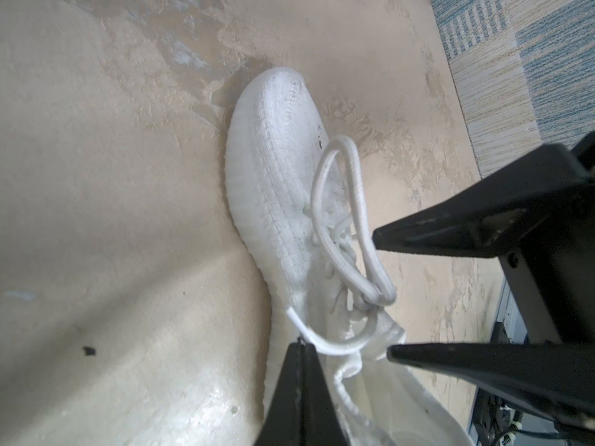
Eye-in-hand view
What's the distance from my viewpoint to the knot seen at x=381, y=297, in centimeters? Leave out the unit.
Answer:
10.6
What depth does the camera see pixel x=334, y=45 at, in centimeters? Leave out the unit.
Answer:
25.1
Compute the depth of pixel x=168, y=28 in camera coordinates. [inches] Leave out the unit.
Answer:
5.8
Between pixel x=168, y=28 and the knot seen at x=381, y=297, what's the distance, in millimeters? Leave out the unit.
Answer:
185
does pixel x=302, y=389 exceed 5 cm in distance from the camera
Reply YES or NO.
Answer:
YES
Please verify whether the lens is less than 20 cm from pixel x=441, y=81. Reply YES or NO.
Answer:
NO
